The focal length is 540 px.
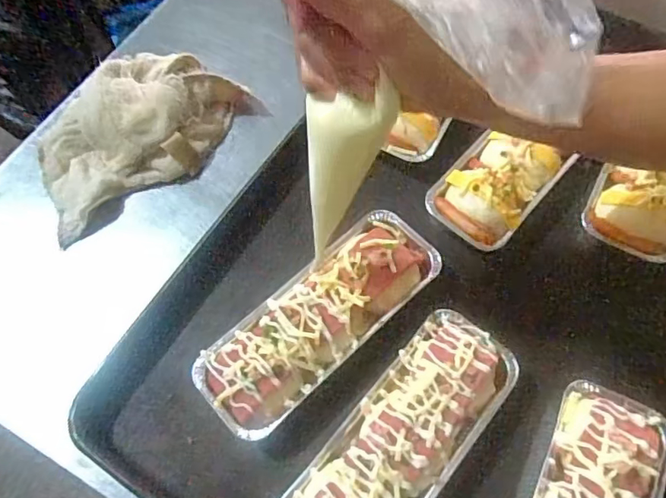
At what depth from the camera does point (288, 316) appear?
15.55 inches

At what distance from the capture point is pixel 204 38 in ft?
1.913

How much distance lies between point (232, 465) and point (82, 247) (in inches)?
9.19

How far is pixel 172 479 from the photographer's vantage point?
0.380m

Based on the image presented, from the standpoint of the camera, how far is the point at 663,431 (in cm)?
36.9

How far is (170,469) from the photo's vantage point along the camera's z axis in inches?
15.11

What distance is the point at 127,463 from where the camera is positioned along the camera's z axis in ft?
1.231

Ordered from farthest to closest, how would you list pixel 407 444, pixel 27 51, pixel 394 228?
pixel 27 51
pixel 394 228
pixel 407 444

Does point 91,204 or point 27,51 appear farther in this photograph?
point 27,51

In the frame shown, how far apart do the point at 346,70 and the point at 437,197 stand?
0.198 meters

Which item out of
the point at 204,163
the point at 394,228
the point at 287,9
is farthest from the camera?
the point at 204,163

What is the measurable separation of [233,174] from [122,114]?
0.109 meters

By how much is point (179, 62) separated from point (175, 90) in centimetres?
5.9

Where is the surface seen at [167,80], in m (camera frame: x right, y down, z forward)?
(-0.151, -0.154, 0.495)

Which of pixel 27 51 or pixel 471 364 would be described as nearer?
pixel 471 364

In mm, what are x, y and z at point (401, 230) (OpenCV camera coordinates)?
(57, -16, 453)

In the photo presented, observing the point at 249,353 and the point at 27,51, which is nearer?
the point at 249,353

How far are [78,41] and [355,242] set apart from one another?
98.7cm

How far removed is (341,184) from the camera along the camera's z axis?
34.2cm

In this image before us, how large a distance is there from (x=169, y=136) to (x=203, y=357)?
21.0 centimetres

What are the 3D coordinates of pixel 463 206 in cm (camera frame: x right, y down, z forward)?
(10.9, -3.5, 45.3)

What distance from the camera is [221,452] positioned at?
0.402 meters

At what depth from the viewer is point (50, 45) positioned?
111.8 centimetres
